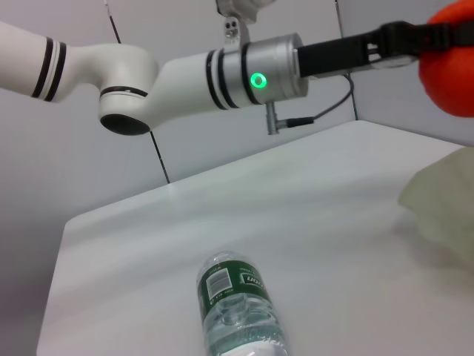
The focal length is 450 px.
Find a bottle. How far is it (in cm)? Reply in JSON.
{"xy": [241, 324], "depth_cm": 32.4}
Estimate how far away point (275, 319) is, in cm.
33.8
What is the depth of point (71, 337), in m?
0.463
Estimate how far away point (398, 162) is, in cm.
65.8
